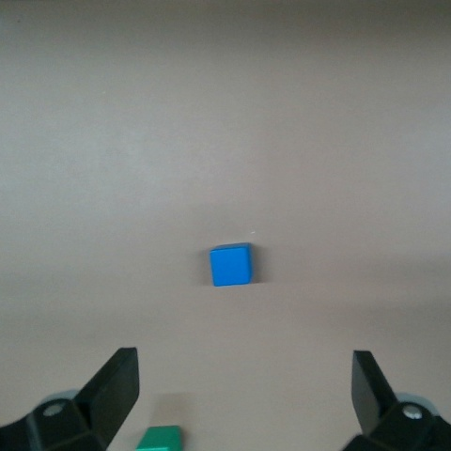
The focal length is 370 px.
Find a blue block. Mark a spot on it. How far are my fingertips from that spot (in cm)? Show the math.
Where the fingertips would meet: pixel (249, 359), depth ~ 16.4 cm
Blue block: pixel (229, 258), depth ~ 48.2 cm
Forward = object depth - fingertip depth = 48.2 - 16.4 = 31.8 cm
Right of the fingertips ~ -4.6 cm
Down from the fingertips ~ -1.8 cm
Straight-line distance = sqrt(forward**2 + right**2 + down**2) = sqrt(31.8**2 + (-4.6)**2 + (-1.8)**2) = 32.2 cm
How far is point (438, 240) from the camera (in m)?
0.517
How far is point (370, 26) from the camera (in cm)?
49.4
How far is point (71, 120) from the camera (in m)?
0.521
